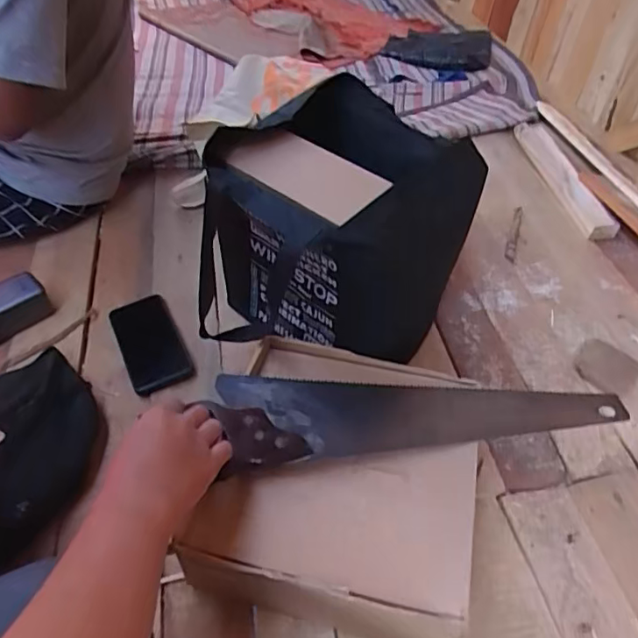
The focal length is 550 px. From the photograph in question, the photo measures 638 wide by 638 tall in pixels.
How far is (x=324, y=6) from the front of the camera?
1849 millimetres

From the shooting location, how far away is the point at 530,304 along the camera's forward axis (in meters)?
0.861

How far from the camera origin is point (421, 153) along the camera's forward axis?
0.653 m

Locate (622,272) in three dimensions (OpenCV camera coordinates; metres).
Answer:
(0.506, -0.078, 0.903)

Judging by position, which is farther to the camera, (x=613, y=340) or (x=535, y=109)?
(x=535, y=109)

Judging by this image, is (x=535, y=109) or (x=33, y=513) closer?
(x=33, y=513)

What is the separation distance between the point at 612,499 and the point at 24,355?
75.0 centimetres

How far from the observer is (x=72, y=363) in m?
0.759

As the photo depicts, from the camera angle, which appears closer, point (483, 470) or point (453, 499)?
point (453, 499)

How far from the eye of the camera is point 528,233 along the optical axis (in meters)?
0.981

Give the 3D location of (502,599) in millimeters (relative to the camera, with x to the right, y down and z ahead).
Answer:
(186, 284, 569)

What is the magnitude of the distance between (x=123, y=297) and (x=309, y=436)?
0.451 m

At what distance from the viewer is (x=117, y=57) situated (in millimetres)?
863

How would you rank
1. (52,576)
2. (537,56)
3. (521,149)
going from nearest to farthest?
(52,576) → (521,149) → (537,56)

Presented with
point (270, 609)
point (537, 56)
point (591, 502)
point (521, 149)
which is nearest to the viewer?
point (270, 609)

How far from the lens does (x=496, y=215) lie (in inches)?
39.33

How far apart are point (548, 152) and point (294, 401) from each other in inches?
32.26

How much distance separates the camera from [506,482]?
66.0cm

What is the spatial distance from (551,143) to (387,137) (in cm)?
59.1

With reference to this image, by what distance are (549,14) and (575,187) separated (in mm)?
625

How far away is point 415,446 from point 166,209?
2.219 ft

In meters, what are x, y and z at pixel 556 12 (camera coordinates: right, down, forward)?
(0.600, -0.772, 1.344)

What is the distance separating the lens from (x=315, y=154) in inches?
26.36
